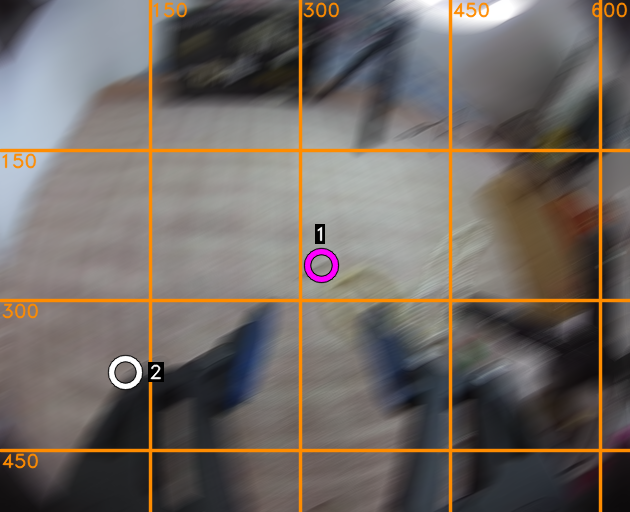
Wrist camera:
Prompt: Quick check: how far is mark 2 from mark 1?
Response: 185 millimeters.

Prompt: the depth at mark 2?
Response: 120 millimeters.

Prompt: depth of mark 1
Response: 202 millimeters.

